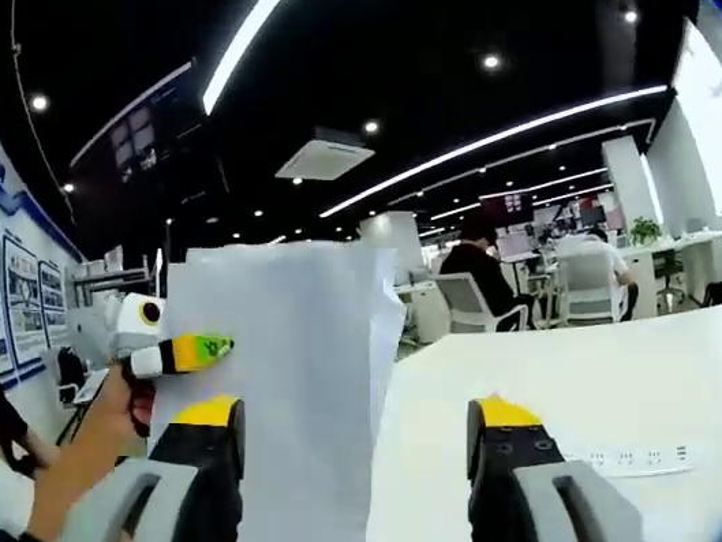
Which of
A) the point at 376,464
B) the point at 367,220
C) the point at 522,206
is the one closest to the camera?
the point at 376,464

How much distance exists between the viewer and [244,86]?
220.0 centimetres

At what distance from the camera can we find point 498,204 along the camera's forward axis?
8.461 ft

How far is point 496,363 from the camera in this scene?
24.59 inches

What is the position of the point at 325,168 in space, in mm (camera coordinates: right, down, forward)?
(-449, -1311, 3496)

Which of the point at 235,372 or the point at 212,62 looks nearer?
the point at 235,372

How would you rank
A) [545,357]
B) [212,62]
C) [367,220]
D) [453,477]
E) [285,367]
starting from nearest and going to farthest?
[285,367], [453,477], [545,357], [212,62], [367,220]

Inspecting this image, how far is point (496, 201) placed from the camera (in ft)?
8.46

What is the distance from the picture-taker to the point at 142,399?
19.5cm

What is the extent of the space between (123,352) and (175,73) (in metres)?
0.65

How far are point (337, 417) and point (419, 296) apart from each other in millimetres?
3574

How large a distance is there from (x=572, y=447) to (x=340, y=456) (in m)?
0.32

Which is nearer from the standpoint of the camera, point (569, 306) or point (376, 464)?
point (376, 464)

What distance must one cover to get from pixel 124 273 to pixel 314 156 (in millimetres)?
3560

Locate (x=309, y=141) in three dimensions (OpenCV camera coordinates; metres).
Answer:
(-0.540, -1.368, 2.778)

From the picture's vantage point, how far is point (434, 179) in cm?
538.0

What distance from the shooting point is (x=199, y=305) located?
0.20 meters

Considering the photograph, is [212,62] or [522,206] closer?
[212,62]

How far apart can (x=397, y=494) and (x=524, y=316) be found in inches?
69.87

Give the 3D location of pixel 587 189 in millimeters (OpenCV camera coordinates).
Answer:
(5054, -1838, 4737)

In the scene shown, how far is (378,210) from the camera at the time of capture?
20.387 feet

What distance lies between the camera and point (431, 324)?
357.2 cm

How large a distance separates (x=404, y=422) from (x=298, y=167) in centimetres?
333.8
